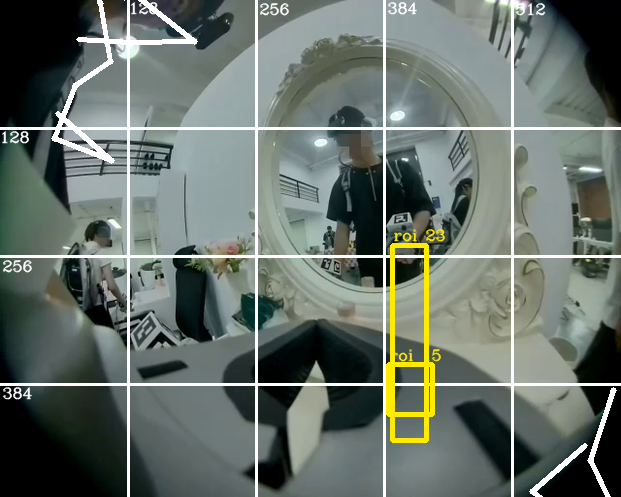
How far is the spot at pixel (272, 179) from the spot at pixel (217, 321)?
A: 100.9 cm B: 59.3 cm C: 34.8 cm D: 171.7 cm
A
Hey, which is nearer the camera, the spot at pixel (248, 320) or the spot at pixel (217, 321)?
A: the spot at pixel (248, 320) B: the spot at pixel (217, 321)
A
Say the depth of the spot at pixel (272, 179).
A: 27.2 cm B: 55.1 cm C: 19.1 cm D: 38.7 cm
D
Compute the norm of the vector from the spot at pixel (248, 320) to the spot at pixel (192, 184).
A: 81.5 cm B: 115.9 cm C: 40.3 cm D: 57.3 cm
B
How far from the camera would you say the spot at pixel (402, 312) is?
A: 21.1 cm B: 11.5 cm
A
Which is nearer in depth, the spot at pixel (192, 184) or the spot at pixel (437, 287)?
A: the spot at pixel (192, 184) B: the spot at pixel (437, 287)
B
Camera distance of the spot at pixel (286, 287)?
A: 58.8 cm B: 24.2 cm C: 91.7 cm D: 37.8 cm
D
